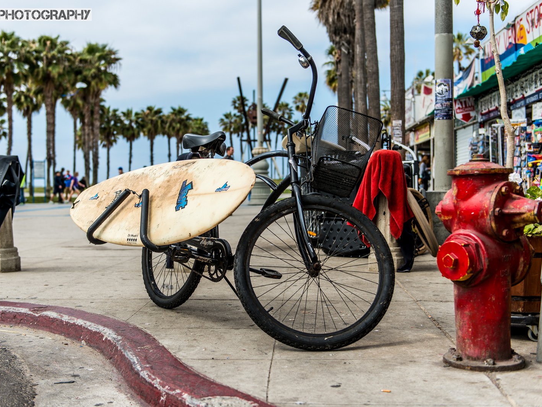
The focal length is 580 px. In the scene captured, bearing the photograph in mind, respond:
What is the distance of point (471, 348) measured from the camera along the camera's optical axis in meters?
2.92

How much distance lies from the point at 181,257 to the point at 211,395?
159 centimetres

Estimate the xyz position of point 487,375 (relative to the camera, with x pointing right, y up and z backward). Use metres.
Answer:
(1.04, -0.83, -2.81)

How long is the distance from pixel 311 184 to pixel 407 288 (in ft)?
6.98

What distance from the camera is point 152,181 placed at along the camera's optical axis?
4.04m

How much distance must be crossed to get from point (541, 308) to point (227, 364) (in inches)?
64.6

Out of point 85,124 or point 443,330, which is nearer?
point 443,330

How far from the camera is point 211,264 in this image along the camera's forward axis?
3.78 meters

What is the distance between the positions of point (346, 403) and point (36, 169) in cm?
3303

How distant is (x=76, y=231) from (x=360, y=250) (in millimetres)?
7201

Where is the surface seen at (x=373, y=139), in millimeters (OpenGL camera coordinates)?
(649, 407, -3695)

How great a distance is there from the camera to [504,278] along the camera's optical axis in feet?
9.48

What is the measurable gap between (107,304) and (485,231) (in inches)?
120

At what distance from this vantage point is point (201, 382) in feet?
8.88

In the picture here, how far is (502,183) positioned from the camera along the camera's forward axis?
2.88 m

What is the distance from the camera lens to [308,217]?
393 cm

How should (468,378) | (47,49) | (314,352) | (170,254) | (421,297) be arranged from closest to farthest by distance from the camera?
1. (468,378)
2. (314,352)
3. (170,254)
4. (421,297)
5. (47,49)

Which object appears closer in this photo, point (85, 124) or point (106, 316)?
point (106, 316)

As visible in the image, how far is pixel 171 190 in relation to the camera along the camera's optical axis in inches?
151

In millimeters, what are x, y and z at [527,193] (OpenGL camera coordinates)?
(1700, 67, -3870)

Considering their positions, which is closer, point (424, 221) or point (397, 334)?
point (397, 334)

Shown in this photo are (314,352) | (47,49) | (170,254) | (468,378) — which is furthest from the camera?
(47,49)

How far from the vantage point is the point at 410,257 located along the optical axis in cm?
631
